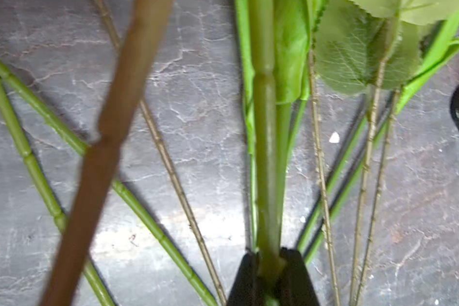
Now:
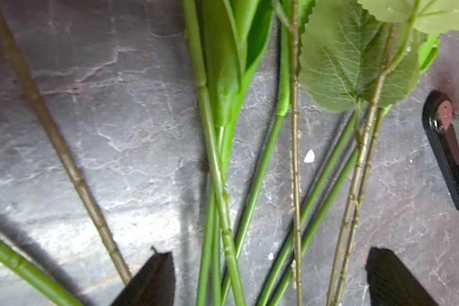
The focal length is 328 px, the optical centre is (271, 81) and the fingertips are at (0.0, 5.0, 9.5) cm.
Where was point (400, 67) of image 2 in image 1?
[400, 55]
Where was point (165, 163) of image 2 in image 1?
[216, 134]
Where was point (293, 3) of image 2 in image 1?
[308, 9]
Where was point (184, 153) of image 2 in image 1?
[230, 127]
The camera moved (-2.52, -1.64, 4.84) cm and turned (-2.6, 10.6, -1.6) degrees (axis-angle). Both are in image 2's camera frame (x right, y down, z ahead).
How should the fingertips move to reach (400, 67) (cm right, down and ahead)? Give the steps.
In image 1: (400, 55)
Lens distortion: small
With the camera's turn undone = (400, 55) rotated by (2.6, -10.6, 1.6) degrees = (335, 44)
Shift in x = 335 - 400 = -65 px
Pixels from centre = 335 - 271 = 64 px
Depth = (focal length * move right - pixels from centre * move ahead) / shift = (328 * (-2.52) - 64 * 4.84) / (-65) = (-826.56 - 309.76) / (-65) = -1136.32 / (-65) = 17.5 cm
Right of the camera = (x - centre x) * depth / focal length = (400 - 271) * 17.5 / 328 = 6.9 cm
Down from the camera = (y - centre y) * depth / focal length = (67 - 81) * 17.5 / 328 = -0.7 cm
Offset = (right, down, depth) - fingertips = (6.9, -0.7, 17.5) - (0.0, 5.0, 9.5) = (6.9, -5.7, 8.0) cm
Between the fingers? no
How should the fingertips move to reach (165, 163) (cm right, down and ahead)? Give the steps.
In image 1: (216, 134)
Lens distortion: small
With the camera's turn undone = (216, 134) rotated by (2.6, -10.6, 1.6) degrees = (150, 119)
Shift in y = 119 - 163 = -44 px
Pixels from centre = 119 - 81 = 38 px
Depth = (focal length * move down - pixels from centre * move ahead) / shift = (328 * (-1.64) - 38 * 4.84) / (-44) = (-537.92 - 183.92) / (-44) = -721.84 / (-44) = 16.4 cm
Right of the camera ≈ -5.3 cm
Down from the camera ≈ 3.9 cm
Offset = (right, down, depth) - fingertips = (-5.3, 3.9, 16.4) - (0.0, 5.0, 9.5) = (-5.3, -1.1, 6.9) cm
Between the fingers? no
